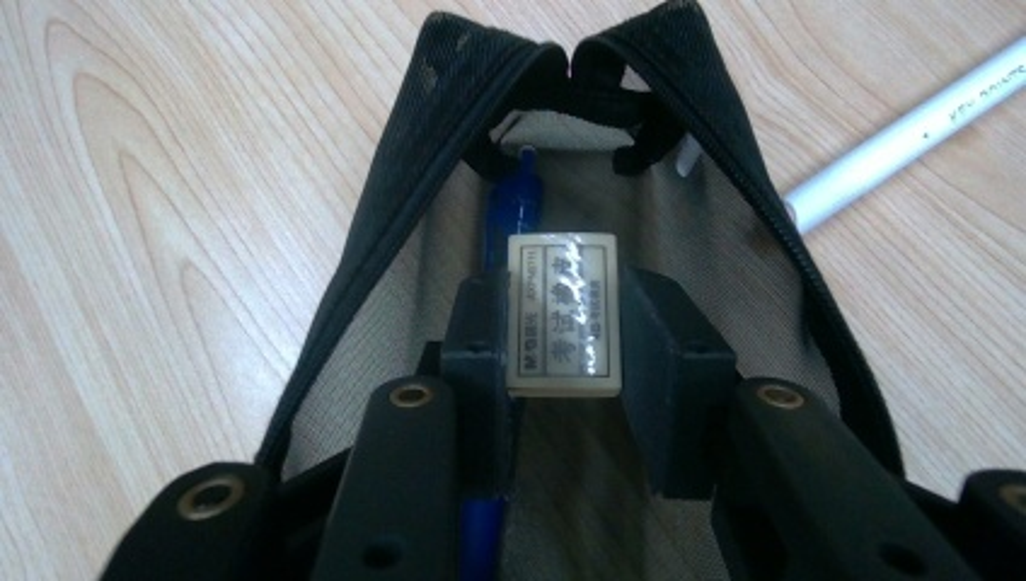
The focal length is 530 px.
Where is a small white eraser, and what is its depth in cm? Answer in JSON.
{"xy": [565, 282], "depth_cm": 10.5}
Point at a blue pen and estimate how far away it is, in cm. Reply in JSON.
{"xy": [514, 199], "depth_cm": 15.8}
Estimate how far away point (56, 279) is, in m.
0.17
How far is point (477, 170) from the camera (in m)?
0.16
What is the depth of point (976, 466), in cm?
14.0
